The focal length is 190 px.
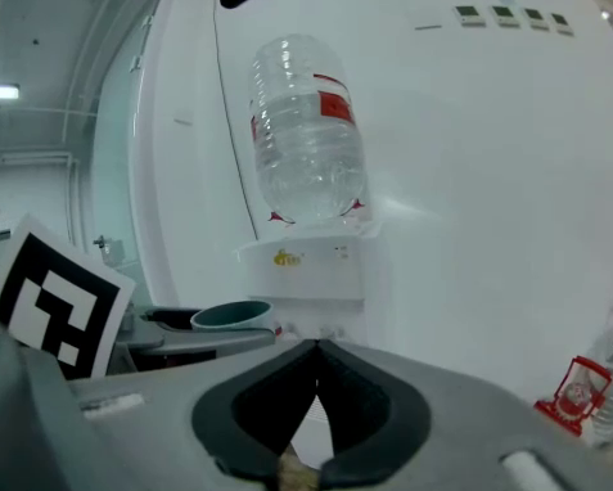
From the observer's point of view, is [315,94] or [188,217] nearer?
[315,94]

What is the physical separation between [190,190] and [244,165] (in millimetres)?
303

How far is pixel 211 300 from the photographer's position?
82.1cm

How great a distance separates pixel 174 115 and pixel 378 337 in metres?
1.094

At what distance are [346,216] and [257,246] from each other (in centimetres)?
19.6

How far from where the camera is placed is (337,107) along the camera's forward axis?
33.4 cm

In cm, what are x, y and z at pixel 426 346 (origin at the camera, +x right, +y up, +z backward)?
(37.9, -32.8, -51.8)

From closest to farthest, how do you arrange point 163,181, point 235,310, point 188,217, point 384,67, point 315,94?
point 235,310
point 315,94
point 384,67
point 163,181
point 188,217

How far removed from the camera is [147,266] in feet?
2.034

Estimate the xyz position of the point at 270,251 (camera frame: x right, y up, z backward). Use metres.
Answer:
(-0.066, -0.011, -0.350)

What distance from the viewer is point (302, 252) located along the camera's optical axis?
1.049 ft

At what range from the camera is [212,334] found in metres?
0.132

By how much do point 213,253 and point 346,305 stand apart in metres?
0.706

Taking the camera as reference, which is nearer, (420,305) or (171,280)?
(420,305)

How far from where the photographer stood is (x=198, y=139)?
2.536 feet

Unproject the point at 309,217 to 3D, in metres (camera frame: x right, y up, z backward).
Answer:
(0.005, 0.059, -0.411)

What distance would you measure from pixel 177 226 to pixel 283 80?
2.202 ft

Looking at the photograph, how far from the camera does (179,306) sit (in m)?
0.693

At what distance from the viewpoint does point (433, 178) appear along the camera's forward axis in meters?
0.440

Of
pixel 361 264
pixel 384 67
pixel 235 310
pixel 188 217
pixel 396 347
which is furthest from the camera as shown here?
pixel 188 217

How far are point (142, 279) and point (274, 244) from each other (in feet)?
2.268

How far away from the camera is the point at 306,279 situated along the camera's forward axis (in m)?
0.326

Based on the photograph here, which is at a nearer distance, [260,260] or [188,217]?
[260,260]
